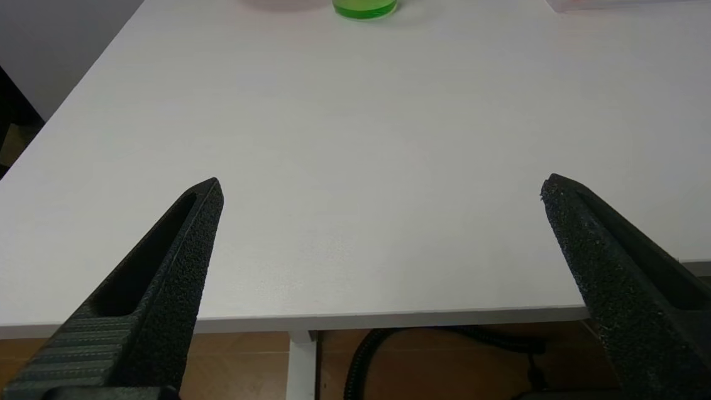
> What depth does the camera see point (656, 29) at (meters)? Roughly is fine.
0.40 meters
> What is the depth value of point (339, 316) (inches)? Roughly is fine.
9 inches
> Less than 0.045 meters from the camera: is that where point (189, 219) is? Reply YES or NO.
NO
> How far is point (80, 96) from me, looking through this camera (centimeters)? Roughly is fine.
38 centimeters
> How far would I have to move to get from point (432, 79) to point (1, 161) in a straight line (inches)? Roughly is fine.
55 inches
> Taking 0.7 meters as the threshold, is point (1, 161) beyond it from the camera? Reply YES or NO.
YES
